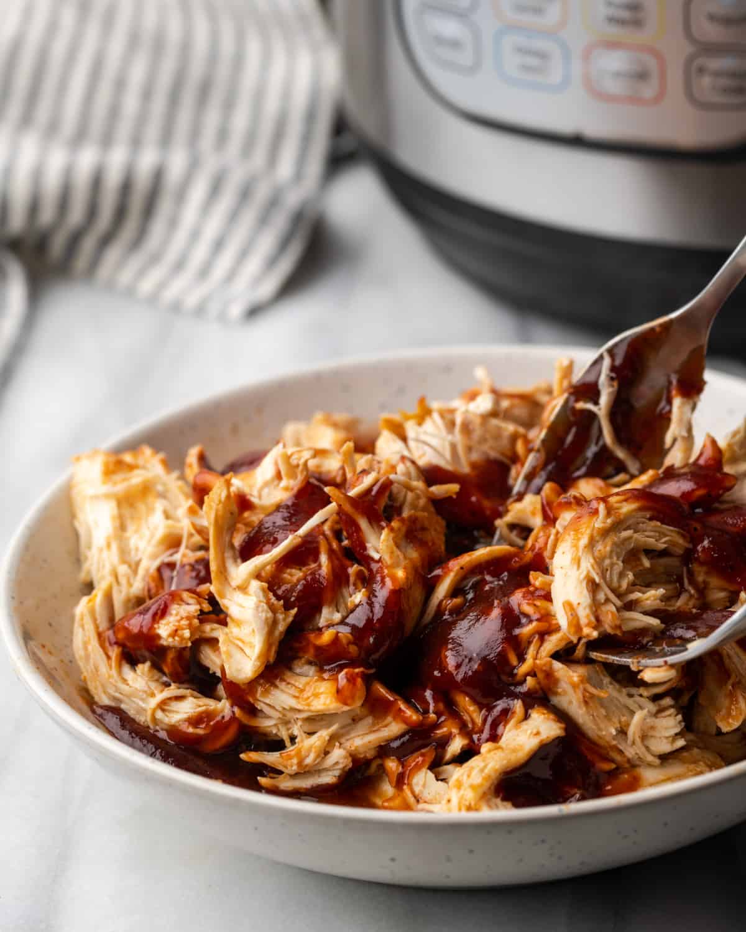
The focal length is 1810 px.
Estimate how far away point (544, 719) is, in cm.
42.0
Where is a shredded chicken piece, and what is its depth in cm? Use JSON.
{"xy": [242, 594], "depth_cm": 44.4}
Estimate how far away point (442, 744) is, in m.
0.435
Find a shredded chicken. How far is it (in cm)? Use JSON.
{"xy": [128, 519], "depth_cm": 51.1}
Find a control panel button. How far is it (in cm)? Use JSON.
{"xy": [625, 74], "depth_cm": 59.1}
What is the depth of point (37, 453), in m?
0.691
